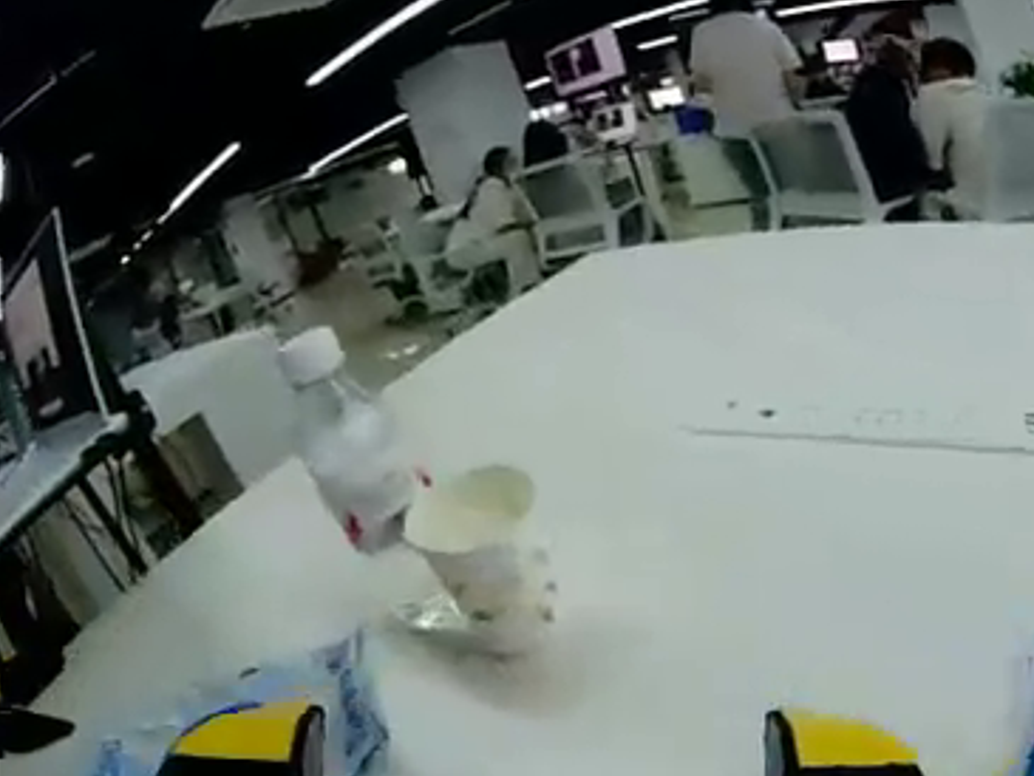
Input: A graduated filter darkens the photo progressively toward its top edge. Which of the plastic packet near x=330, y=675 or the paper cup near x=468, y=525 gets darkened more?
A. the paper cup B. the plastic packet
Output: A. the paper cup
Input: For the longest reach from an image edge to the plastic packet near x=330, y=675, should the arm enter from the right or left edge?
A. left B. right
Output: B. right
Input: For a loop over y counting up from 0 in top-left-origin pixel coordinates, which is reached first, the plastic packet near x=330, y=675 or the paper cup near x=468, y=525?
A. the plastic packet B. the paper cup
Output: B. the paper cup
